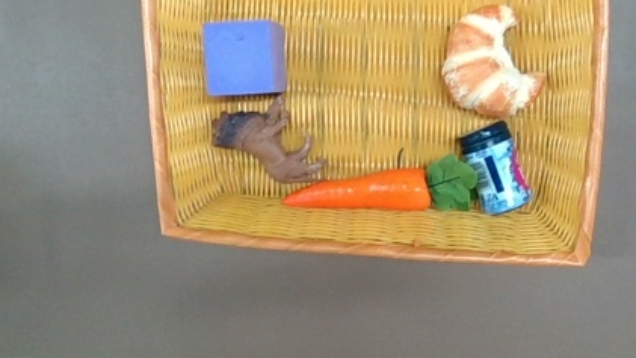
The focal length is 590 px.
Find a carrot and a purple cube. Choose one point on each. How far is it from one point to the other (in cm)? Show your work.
Carrot: at (392, 188), depth ~ 55.3 cm
Purple cube: at (243, 49), depth ~ 50.6 cm
Offset across the image ~ 17.5 cm
Depth offset = 55.3 - 50.6 = 4.7 cm
Total distance = sqrt(offset across the image**2 + depth offset**2) = sqrt(17.5**2 + 4.7**2) = 18.1 cm
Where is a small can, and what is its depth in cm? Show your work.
Location: (488, 150)
Opposite edges: (481, 129), (510, 210)
Apparent span = sqrt((510 - 481)**2 + (210 - 129)**2) = 86 px
Real span ~ 7.8 cm
Depth = focal length * real span / apparent span = 590 * 7.8 / 86 = 53.5 cm
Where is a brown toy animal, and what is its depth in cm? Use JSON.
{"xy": [250, 132], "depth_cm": 55.1}
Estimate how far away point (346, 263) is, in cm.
60.2
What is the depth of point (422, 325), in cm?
60.7
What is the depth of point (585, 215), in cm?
51.3
